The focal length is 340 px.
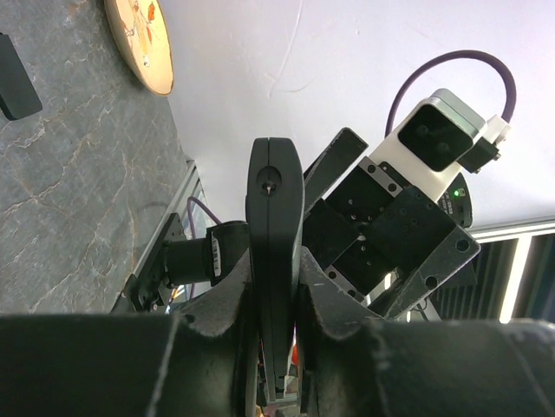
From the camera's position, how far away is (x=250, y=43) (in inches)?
24.58

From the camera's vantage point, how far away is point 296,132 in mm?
717

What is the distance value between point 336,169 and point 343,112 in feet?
1.679

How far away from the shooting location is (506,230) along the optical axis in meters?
0.835

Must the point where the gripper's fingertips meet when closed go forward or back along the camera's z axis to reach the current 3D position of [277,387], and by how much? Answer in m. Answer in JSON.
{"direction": "back", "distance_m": 0.034}

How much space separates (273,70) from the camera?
2.139ft

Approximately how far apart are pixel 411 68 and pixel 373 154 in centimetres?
50.6

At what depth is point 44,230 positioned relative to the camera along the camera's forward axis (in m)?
0.268

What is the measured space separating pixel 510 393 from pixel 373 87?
71.6 cm

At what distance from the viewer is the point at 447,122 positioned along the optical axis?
0.710 feet

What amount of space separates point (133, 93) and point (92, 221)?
0.226 metres

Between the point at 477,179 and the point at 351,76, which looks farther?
the point at 477,179

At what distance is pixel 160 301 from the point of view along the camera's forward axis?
43.9 centimetres

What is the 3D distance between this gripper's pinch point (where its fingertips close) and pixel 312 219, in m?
0.105

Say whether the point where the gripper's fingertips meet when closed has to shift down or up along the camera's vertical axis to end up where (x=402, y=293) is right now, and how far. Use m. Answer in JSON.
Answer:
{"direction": "down", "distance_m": 0.032}

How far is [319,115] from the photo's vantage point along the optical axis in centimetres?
70.2

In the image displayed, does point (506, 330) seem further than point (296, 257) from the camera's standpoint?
No

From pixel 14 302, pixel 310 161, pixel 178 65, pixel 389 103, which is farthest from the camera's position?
pixel 310 161

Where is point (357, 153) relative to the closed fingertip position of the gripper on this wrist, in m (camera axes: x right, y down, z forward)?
(0.053, -0.057, 0.080)

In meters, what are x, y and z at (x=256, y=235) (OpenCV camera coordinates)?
(-0.006, 0.006, 0.077)

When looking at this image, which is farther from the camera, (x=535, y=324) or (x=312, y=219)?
(x=312, y=219)

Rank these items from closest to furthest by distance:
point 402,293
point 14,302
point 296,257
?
1. point 296,257
2. point 402,293
3. point 14,302

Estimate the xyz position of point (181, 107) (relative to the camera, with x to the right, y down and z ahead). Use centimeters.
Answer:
(-19.9, -20.0, 66.7)

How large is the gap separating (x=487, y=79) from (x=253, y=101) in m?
0.469

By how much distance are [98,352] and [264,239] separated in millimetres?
48

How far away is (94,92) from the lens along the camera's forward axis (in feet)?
1.221

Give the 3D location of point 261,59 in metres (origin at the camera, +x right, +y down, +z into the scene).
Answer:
(-0.041, -0.282, 0.639)
